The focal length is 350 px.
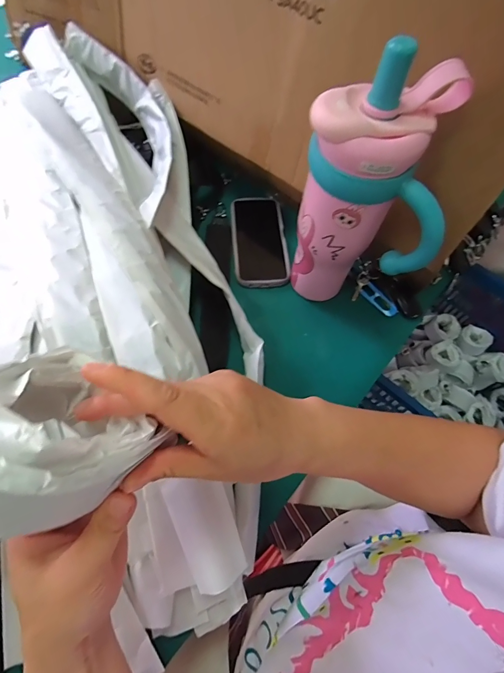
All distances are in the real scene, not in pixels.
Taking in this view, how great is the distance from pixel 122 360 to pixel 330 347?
0.28 m

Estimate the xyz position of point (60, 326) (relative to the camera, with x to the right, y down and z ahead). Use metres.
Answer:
(-0.182, -0.009, 0.334)

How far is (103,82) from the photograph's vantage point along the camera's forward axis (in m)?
0.56

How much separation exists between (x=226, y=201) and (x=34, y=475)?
533 mm

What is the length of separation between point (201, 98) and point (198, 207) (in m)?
0.15

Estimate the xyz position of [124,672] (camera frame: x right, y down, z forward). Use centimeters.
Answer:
(-8.6, 22.7, 23.7)

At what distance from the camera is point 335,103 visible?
29.5 centimetres

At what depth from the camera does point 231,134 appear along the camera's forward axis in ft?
1.64

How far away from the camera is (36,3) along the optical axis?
532mm

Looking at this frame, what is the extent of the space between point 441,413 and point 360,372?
0.77 m

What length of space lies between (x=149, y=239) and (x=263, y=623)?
44.2 cm

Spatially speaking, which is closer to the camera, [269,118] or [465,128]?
[465,128]

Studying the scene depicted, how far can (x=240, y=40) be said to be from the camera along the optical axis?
42.7cm

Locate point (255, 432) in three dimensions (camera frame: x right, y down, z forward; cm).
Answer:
(0.2, 5.3, 19.4)

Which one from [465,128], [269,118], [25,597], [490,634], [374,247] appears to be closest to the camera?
[490,634]

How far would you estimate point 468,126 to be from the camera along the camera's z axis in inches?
12.97

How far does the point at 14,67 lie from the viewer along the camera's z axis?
0.72 meters

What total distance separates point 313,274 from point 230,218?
0.631ft

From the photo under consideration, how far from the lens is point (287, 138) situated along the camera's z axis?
0.46 m

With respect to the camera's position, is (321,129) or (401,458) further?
(321,129)

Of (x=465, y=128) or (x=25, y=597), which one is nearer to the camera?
(x=25, y=597)

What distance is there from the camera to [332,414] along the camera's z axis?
0.24 metres

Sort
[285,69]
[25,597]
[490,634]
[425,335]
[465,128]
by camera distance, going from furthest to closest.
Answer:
[425,335]
[285,69]
[465,128]
[25,597]
[490,634]
